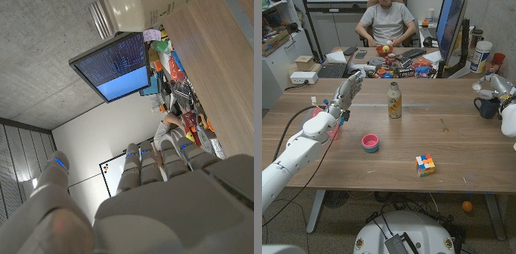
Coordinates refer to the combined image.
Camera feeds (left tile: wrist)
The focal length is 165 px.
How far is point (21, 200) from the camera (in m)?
1.700
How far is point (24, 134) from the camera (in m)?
2.099
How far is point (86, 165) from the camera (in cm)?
242.5
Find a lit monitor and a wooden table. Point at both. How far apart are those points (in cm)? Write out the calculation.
Lit monitor: at (111, 63), depth ≈ 87.8 cm
Wooden table: at (245, 71), depth ≈ 25.5 cm
Gap across the image ≈ 34.5 cm
Depth gap = 87.8 - 25.5 = 62.3 cm
Straight-line distance = √(gap across the image² + depth gap²) = √(34.5² + 62.3²) = 71.2 cm
